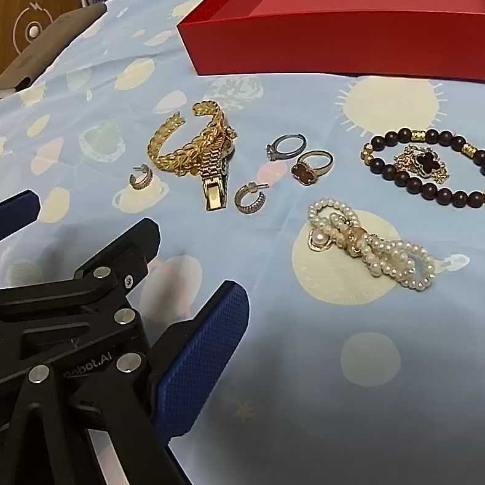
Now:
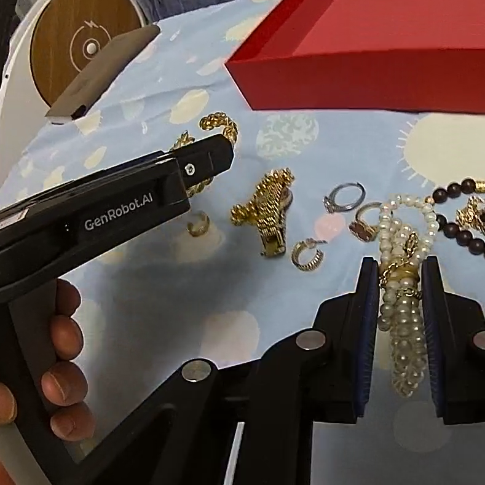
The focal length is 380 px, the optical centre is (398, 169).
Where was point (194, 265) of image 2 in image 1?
[137, 214]
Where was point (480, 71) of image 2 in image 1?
[418, 34]
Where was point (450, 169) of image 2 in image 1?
[388, 121]
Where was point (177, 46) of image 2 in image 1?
[123, 22]
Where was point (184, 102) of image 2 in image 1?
[130, 71]
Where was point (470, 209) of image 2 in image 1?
[407, 155]
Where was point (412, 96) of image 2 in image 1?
[352, 60]
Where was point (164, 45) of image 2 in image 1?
[111, 22]
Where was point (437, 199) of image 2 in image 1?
[375, 146]
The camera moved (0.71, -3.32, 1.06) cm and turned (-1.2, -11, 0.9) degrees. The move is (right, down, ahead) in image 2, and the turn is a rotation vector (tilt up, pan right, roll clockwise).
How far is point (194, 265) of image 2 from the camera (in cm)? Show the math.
Same point in image 1: (137, 214)
Lens distortion: too large to triangulate
Estimated depth: about 20.6 cm
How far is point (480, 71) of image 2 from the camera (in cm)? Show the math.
Same point in image 1: (418, 34)
Lens distortion: too large to triangulate
Estimated depth: about 20.6 cm
